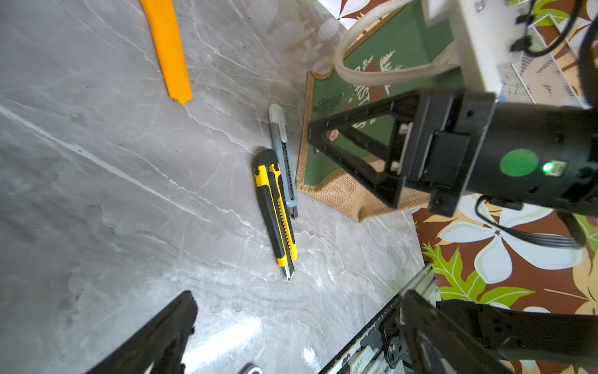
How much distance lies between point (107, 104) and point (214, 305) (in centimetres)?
19.7

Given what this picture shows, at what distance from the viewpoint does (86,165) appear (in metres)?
0.16

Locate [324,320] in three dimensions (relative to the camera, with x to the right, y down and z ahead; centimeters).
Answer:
(3.9, 18.3, 30.2)

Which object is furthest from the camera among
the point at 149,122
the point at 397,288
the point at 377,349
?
the point at 397,288

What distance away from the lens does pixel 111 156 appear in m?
0.18

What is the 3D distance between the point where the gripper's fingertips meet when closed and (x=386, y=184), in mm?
85

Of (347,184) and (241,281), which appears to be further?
(347,184)

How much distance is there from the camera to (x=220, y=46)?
287 mm

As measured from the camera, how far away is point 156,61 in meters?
0.22

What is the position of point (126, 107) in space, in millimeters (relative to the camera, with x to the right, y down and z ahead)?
(-157, -67, 192)

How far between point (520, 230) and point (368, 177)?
66.9 cm

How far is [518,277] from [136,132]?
0.84 meters

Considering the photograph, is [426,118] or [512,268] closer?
[426,118]

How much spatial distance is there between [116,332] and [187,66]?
24.8 centimetres

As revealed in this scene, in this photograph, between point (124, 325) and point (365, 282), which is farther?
point (365, 282)

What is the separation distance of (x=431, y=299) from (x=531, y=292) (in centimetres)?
22.1

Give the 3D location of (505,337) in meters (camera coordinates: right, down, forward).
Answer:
(0.308, 0.212, 0.309)

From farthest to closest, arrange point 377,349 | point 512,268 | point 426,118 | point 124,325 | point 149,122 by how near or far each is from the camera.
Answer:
point 512,268, point 377,349, point 149,122, point 124,325, point 426,118

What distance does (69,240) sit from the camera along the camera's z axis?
0.487 ft

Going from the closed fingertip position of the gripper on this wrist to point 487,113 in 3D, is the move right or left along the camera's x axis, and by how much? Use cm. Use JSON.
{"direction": "right", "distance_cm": 9.2}

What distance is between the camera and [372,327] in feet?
1.24

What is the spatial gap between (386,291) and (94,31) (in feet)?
1.85

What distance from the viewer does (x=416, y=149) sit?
116 millimetres

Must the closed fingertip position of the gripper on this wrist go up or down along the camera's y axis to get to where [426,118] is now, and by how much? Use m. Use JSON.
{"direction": "up", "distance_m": 0.083}

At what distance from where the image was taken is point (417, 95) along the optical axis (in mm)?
112

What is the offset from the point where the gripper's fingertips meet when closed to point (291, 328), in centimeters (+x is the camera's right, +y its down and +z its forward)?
(-0.7, 11.7, 16.5)

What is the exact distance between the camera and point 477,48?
0.12 m
